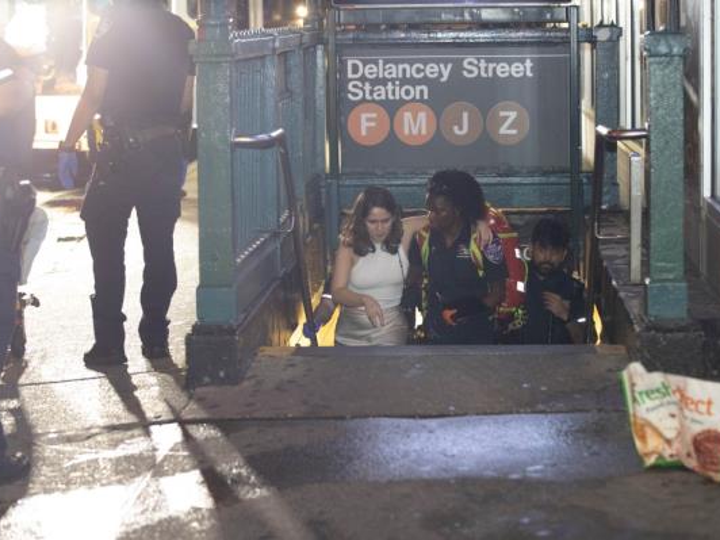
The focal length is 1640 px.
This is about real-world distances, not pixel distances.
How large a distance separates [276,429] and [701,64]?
11.5 ft

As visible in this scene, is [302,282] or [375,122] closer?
[302,282]

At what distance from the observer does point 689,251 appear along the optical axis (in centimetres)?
940

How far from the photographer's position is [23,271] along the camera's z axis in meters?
6.93

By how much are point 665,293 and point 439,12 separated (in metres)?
3.95

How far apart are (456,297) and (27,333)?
2.45m

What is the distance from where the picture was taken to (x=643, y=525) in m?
5.38

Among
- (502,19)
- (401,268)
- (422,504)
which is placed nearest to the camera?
(422,504)

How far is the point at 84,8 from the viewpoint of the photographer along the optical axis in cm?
2008

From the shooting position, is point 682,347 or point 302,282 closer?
point 682,347

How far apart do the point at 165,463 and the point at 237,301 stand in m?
1.34

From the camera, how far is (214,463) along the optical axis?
6216mm

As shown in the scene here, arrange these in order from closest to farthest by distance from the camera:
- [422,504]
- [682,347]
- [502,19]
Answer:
1. [422,504]
2. [682,347]
3. [502,19]

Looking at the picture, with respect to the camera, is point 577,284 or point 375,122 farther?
point 375,122

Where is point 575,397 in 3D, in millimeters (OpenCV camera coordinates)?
(913, 538, 6928)

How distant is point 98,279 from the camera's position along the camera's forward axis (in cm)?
823

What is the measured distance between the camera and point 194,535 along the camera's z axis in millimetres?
5399

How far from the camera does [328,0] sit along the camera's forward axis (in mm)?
10664

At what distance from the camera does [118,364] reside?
817 cm

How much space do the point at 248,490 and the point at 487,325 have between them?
3.37 metres

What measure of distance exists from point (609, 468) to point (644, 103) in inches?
197

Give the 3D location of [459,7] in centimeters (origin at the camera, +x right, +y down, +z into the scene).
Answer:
(64, -170, 1058)

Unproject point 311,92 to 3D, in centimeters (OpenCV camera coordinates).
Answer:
(-32, -117, 1083)
